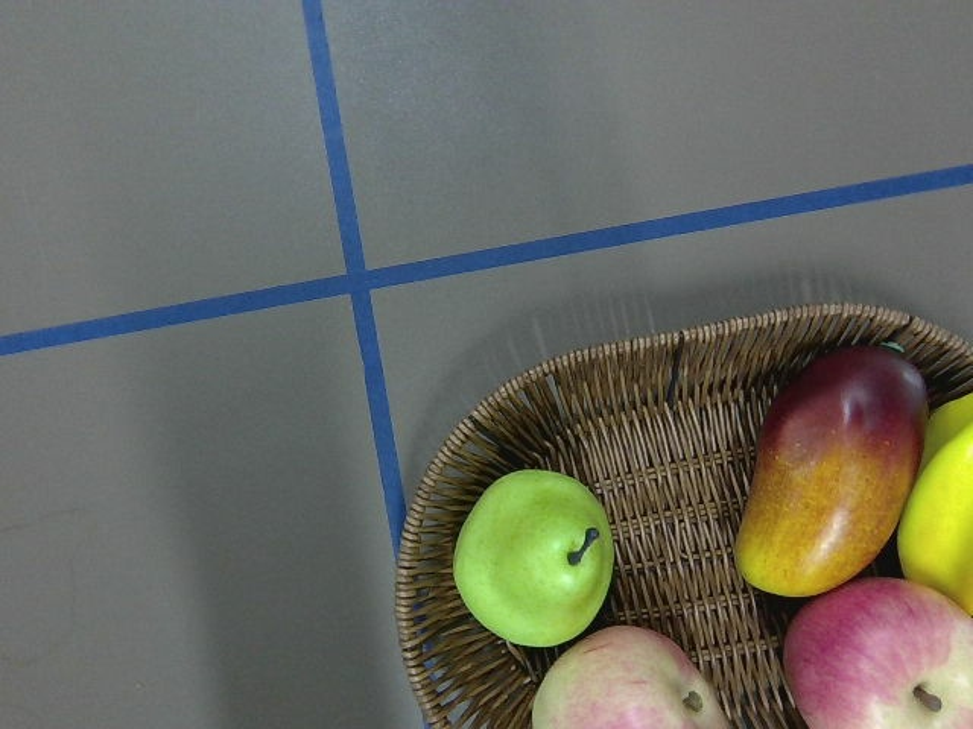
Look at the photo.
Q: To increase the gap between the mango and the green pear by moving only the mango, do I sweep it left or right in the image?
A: right
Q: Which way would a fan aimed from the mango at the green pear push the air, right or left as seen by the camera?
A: left
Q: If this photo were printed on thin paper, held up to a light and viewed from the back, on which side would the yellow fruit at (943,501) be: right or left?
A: left
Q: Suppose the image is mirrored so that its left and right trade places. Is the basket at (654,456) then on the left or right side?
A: left
